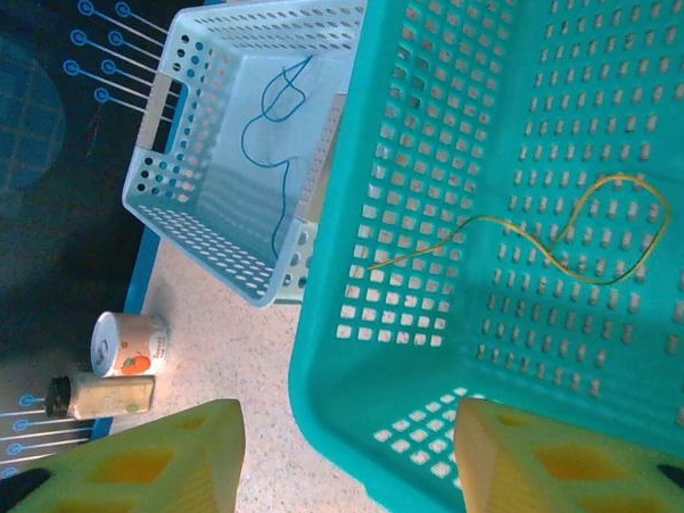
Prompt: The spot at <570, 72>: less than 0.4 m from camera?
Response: Yes.

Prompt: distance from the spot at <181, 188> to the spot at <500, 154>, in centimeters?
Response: ~36.5 cm.

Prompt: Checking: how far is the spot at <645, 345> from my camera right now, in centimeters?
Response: ~20.9 cm.

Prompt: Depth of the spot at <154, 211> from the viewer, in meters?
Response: ~0.463 m.

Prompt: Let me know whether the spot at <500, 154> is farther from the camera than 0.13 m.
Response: Yes.

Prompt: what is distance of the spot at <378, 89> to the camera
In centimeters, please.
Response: ~22.2 cm.

